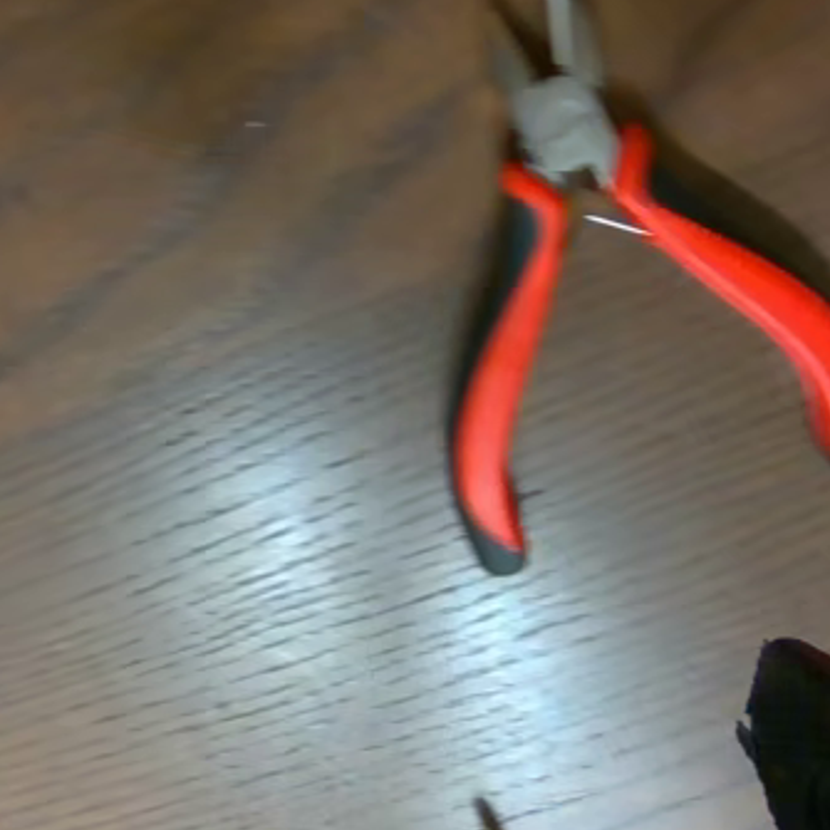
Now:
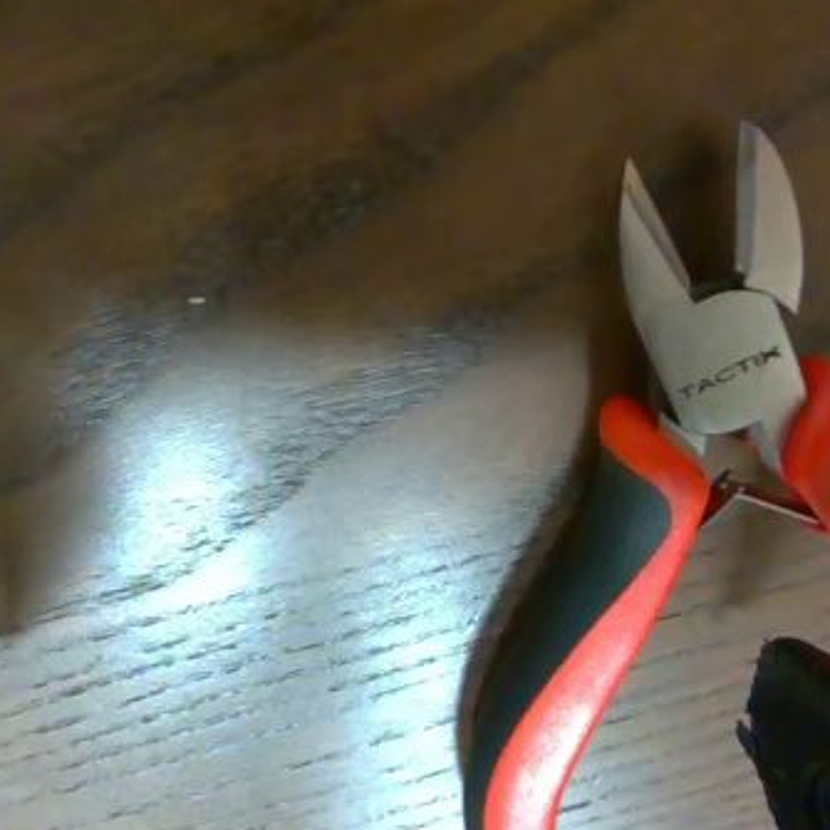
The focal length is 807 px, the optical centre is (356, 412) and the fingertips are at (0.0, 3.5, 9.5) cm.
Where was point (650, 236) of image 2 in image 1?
[508, 45]
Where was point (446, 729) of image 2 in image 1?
[435, 433]
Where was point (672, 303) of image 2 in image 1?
[524, 86]
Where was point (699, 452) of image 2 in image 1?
[558, 185]
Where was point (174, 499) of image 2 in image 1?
[241, 266]
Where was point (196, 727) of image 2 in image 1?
[267, 435]
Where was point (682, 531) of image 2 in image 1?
[550, 237]
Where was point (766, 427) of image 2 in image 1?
[599, 165]
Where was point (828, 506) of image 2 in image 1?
[646, 214]
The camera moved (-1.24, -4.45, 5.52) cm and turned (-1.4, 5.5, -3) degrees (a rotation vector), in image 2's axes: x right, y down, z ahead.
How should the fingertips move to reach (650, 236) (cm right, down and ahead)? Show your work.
Same point in image 1: (508, 45)
Lens distortion: small
Corrected for the turn = (508, 45) rotated by (1.4, -5.5, 3) degrees = (450, 33)
Parallax in y = 33 − 236 = -203 px
Pixels from centre = 33 − 412 = -379 px
Depth = (focal length × move down − pixels from centre × move ahead) ÷ parallax = (807 × (-4.45) − (-379) × 5.52) ÷ (-203) = (-3591.15 − (-2092.08)) ÷ (-203) = -1499.07 ÷ (-203) = 7.4 cm
Right of the camera = (x − centre x) × depth ÷ focal length = (650 − 356) × 7.4 ÷ 807 = 2.7 cm
Down from the camera = (y − centre y) × depth ÷ focal length = (236 − 412) × 7.4 ÷ 807 = -1.6 cm
Offset = (right, down, depth) − fingertips = (2.7, -1.6, 7.4) − (0.0, 3.5, 9.5) = (2.7, -5.1, -2.1) cm
If I closed now, would that point be between the fingertips? no
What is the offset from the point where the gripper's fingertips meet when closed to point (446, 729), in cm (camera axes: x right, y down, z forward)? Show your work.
Same point in image 1: (435, 433)
Lens distortion: small
Corrected for the turn = (435, 433) rotated by (1.4, -5.5, 3) degrees = (357, 415)
Parallax in y = 415 − 729 = -314 px
Pixels from centre = 415 − 412 = 3 px
Depth = (focal length × move down − pixels from centre × move ahead) ÷ parallax = (807 × (-4.45) − 3 × 5.52) ÷ (-314) = (-3591.15 − 16.56) ÷ (-314) = -3607.71 ÷ (-314) = 11.5 cm
Right of the camera = (x − centre x) × depth ÷ focal length = (446 − 356) × 11.5 ÷ 807 = 1.3 cm
Down from the camera = (y − centre y) × depth ÷ focal length = (729 − 412) × 11.5 ÷ 807 = 4.5 cm
Offset = (right, down, depth) − fingertips = (1.3, 4.5, 11.5) − (0.0, 3.5, 9.5) = (1.3, 1.0, 2.0) cm
If I closed now, would that point be between the fingertips? maybe
